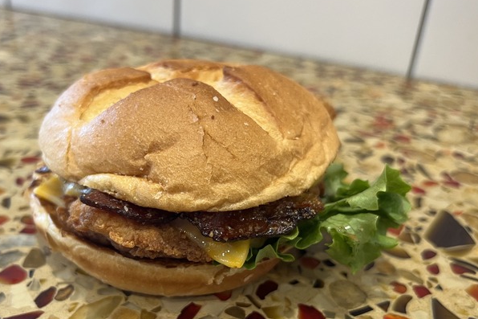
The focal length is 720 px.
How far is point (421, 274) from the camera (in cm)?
30.4
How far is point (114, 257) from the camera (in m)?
0.271
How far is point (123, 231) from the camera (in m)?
0.266
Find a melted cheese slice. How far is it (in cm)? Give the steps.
Location: (208, 244)
Edges: (39, 185), (246, 257)
Size in the image = sqrt((246 - 39)**2 + (257 - 185)**2) = 219 px
Actual size ~ 8.1 cm
Distance = focal length * actual size / size in the image = 720 * 8.1 / 219 = 26.6 cm
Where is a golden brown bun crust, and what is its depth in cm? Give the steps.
Location: (191, 135)
Edges: (39, 132), (338, 140)
Size in the image = sqrt((338 - 39)**2 + (140 - 132)**2) = 299 px
Actual size ~ 11.3 cm
Distance = focal length * actual size / size in the image = 720 * 11.3 / 299 = 27.2 cm
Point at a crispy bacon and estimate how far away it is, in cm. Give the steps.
Location: (220, 221)
Edges: (80, 199), (313, 216)
Size in the image = sqrt((313 - 80)**2 + (216 - 199)**2) = 234 px
Actual size ~ 8.6 cm
Distance = focal length * actual size / size in the image = 720 * 8.6 / 234 = 26.5 cm
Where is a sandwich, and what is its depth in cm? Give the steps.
Location: (202, 178)
Edges: (42, 165), (404, 194)
Size in the image = sqrt((404 - 42)**2 + (194 - 165)**2) = 363 px
Actual size ~ 13.8 cm
Distance = focal length * actual size / size in the image = 720 * 13.8 / 363 = 27.4 cm
